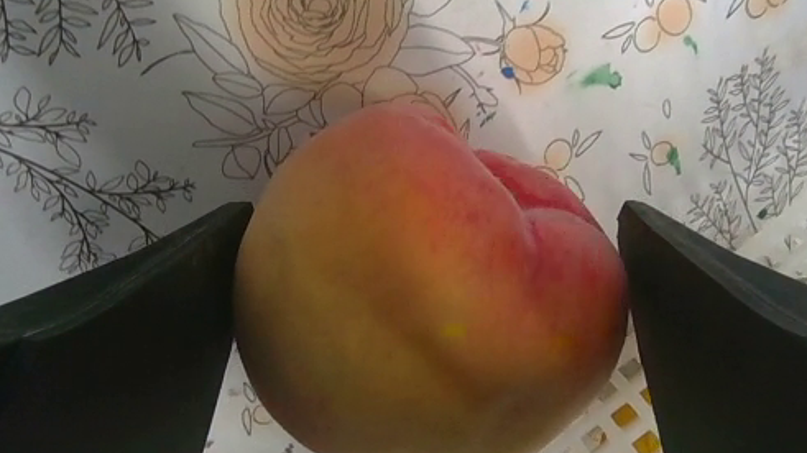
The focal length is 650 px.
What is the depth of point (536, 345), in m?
0.106
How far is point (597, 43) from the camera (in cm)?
17.5
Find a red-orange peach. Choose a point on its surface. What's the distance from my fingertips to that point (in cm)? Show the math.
Where the fingertips would meet: at (435, 216), depth ~ 14.9 cm
Red-orange peach: at (431, 291), depth ~ 10.0 cm
Forward = object depth - fingertip depth = 10.0 - 14.9 = -4.9 cm
Right of the fingertips ~ 0.0 cm
Down from the fingertips ~ 0.5 cm
Total distance = sqrt(forward**2 + right**2 + down**2) = sqrt((-4.9)**2 + 0.0**2 + 0.5**2) = 4.9 cm
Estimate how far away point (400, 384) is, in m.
0.102
